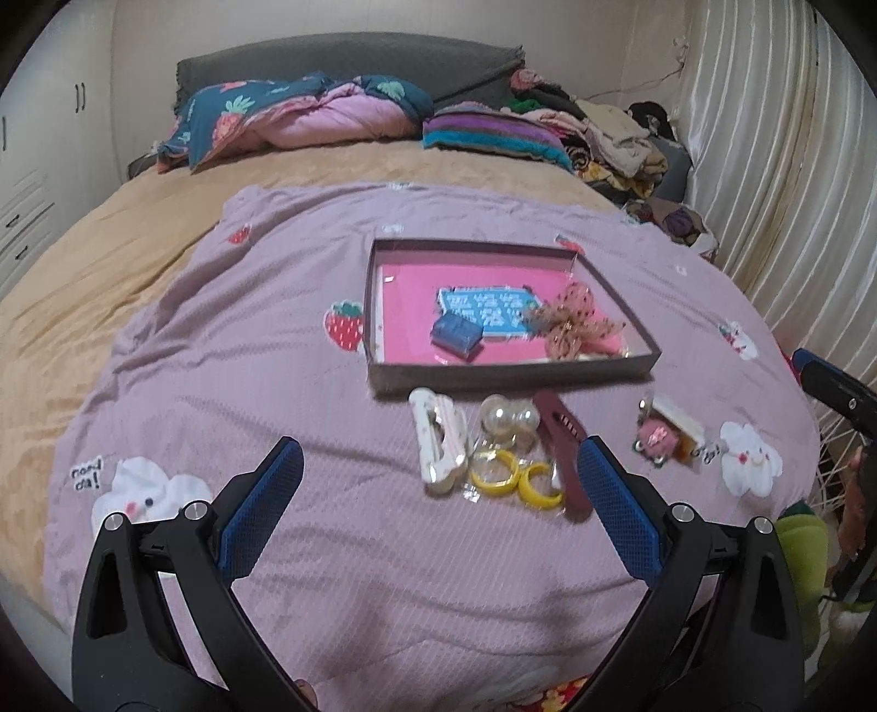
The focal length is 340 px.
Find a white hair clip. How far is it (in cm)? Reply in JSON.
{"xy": [438, 445], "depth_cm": 22.6}
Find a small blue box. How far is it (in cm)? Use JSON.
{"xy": [458, 332], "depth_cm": 31.4}
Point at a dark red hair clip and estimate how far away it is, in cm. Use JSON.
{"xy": [564, 449], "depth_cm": 22.2}
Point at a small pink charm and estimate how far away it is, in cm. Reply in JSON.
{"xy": [654, 437], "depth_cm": 25.0}
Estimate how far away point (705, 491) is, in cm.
22.7
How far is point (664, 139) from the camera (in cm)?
144.1
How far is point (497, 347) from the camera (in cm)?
34.0
